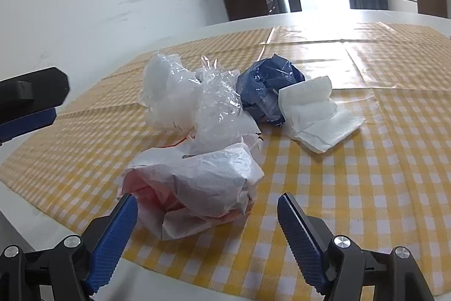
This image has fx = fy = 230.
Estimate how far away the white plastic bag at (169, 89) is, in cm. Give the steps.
Real span: about 9.0 cm
Edges: (164, 128), (175, 54)
Apparent span = sqrt((175 - 164)^2 + (128 - 54)^2) = 75 px
Depth = focal length * real span / apparent span = 230 * 9.0 / 75 = 27.6 cm
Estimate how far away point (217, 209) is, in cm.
13.5
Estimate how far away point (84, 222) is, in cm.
20.8
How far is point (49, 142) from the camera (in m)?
0.435
